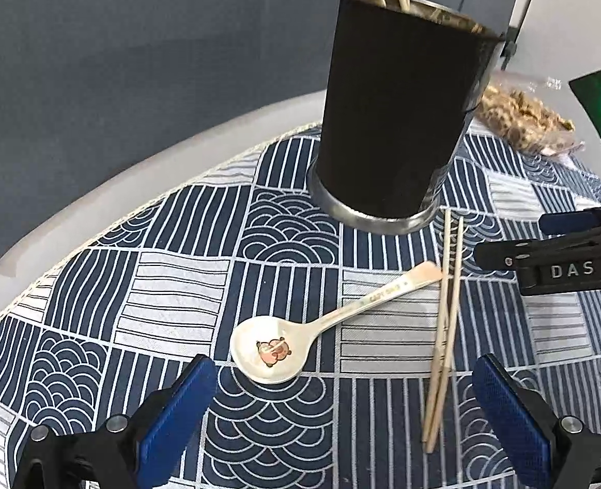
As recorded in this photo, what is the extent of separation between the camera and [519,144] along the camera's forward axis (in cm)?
32.3

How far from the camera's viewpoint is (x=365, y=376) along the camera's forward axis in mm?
171

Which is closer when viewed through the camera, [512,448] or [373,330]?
[512,448]

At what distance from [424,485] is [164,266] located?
218 mm

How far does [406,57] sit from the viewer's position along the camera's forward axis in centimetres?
13.6

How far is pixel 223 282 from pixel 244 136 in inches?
6.67

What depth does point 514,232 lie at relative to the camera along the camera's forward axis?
0.248 metres

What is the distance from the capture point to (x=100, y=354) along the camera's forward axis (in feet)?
0.559

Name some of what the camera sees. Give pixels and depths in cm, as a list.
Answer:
- bench [266,449]: 14.5 cm
- holder [390,107]: 16.3 cm

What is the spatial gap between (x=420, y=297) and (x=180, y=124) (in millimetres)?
259

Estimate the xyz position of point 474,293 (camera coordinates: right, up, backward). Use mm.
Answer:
(127, -35, -207)

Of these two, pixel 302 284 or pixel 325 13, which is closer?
pixel 302 284

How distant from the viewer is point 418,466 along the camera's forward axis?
5.40 inches

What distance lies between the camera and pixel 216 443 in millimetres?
145

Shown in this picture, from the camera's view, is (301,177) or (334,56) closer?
(334,56)

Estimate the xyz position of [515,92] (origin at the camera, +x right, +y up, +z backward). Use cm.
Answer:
(33.0, 25.3, -38.1)

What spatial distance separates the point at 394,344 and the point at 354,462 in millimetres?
77

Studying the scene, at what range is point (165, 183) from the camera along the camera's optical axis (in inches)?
10.58
